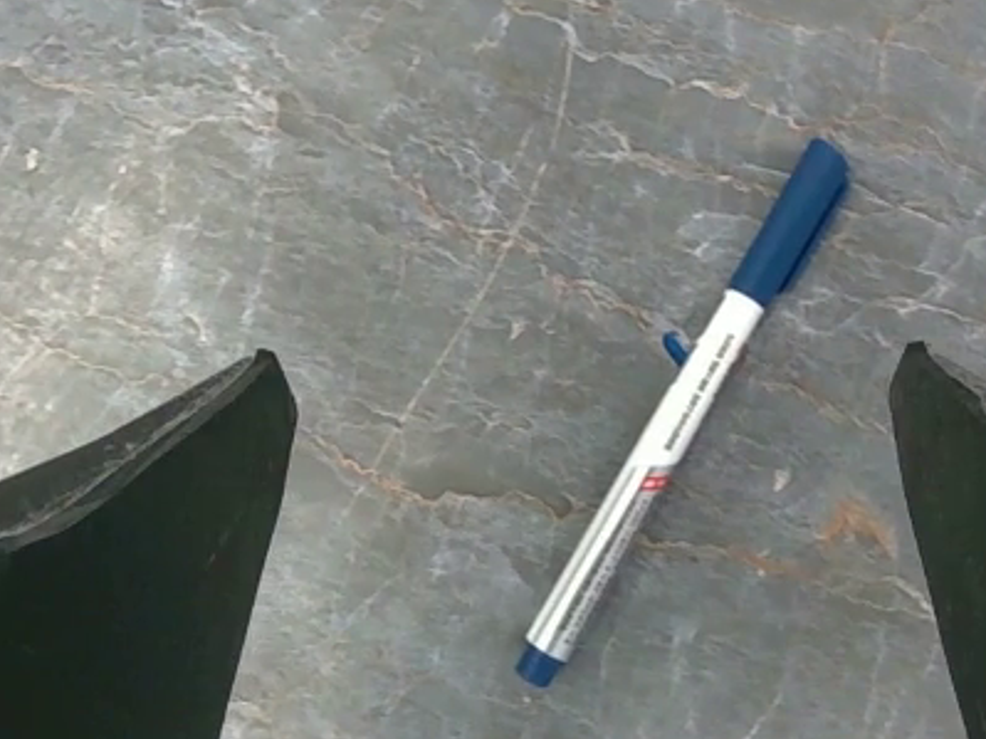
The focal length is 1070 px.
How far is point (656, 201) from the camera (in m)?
0.259
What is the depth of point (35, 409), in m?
0.240
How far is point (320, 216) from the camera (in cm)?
25.1
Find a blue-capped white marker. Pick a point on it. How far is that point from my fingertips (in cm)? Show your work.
Where the fingertips would meet: at (591, 378), depth ≈ 15.0 cm
Blue-capped white marker: at (685, 418), depth ≈ 24.5 cm
Forward = object depth - fingertip depth = 24.5 - 15.0 = 9.5 cm
Right of the fingertips ≈ 2.1 cm
Down from the fingertips ≈ 2.0 cm
Straight-line distance = √(forward² + right² + down²) = √(9.5² + 2.1² + 2.0²) = 9.9 cm
